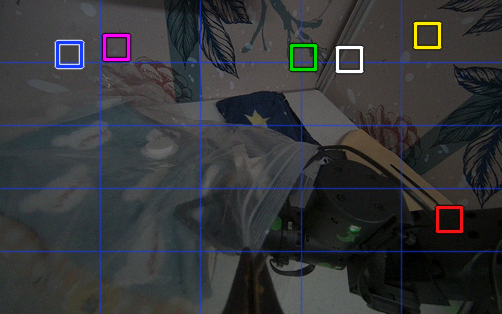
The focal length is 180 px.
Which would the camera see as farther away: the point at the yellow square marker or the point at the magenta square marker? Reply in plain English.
Looks like the point at the yellow square marker.

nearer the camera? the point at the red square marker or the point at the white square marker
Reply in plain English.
Should be the point at the red square marker.

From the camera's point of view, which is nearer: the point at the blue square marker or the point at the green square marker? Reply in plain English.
The point at the blue square marker is the nearer one.

